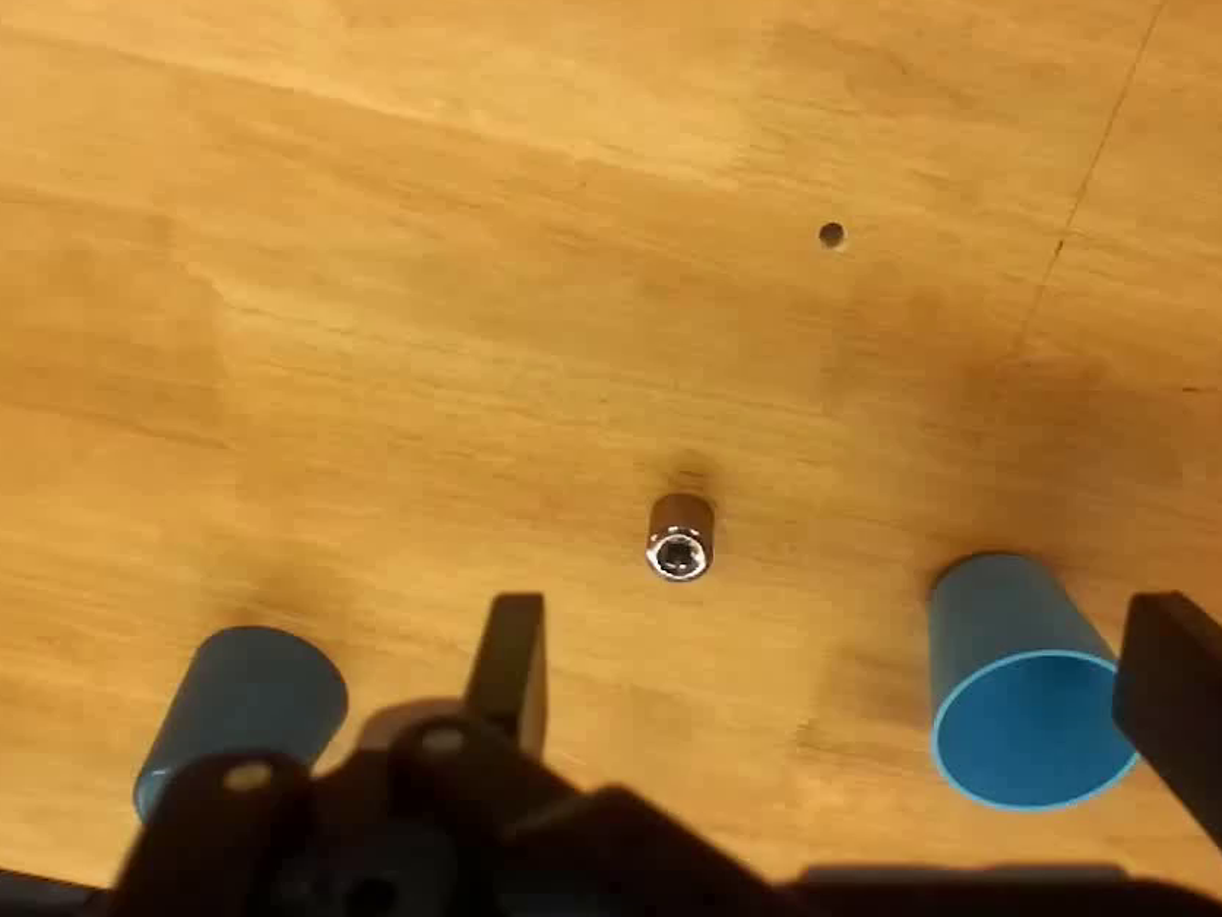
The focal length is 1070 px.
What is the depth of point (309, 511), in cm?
47.0
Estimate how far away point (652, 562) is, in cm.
43.3
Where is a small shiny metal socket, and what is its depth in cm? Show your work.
Pixel: (680, 546)
Edges: (680, 493), (680, 581)
Size in pixels = 581 − 493 = 88 px
Physical size ≈ 3.6 cm
Depth = focal length × physical size ÷ size in pixels = 1070 × 3.6 ÷ 88 = 43.8 cm
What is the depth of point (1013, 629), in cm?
40.1
